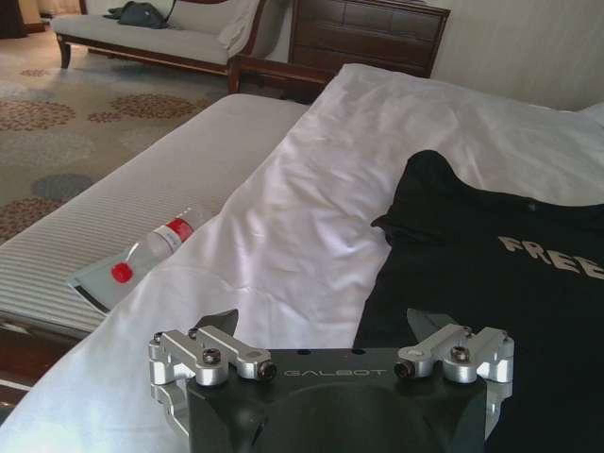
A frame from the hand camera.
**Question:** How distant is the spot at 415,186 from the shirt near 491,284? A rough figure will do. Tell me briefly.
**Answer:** Somewhere around 22 centimetres.

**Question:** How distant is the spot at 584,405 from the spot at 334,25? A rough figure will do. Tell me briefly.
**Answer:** Somewhere around 302 centimetres.

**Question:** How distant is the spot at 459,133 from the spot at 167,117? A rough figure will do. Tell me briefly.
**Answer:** Somewhere around 211 centimetres.

